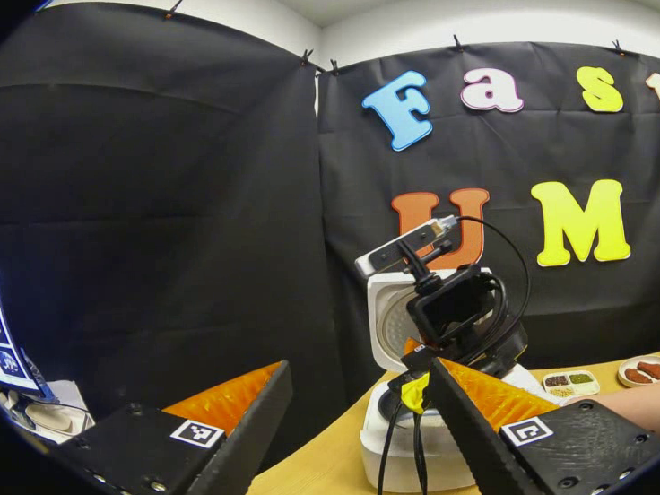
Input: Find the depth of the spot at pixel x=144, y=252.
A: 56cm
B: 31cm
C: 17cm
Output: A: 56cm
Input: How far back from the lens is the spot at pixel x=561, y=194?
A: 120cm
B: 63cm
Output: B: 63cm
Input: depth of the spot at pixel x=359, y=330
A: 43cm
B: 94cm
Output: B: 94cm
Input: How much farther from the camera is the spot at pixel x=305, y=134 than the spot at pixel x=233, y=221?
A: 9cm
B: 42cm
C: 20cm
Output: C: 20cm
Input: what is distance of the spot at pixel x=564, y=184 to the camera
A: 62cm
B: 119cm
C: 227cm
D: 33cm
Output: A: 62cm
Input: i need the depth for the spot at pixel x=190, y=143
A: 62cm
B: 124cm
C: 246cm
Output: A: 62cm
